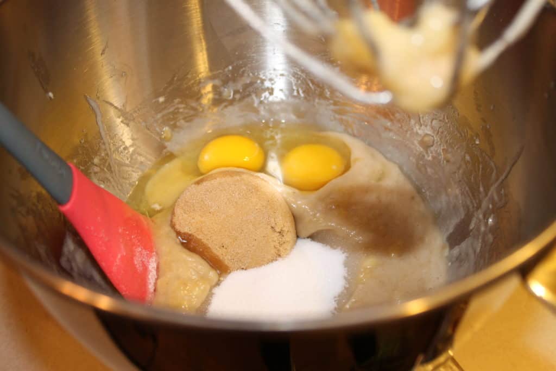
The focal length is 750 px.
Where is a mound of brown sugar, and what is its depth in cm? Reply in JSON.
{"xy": [234, 220], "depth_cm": 41.5}
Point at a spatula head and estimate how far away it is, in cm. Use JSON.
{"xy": [114, 237], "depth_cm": 38.1}
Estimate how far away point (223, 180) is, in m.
0.43
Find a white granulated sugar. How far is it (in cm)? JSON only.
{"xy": [283, 286], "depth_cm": 39.6}
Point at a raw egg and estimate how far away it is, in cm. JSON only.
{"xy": [231, 154], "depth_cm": 45.9}
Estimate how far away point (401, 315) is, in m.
0.27
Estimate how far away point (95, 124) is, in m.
0.44
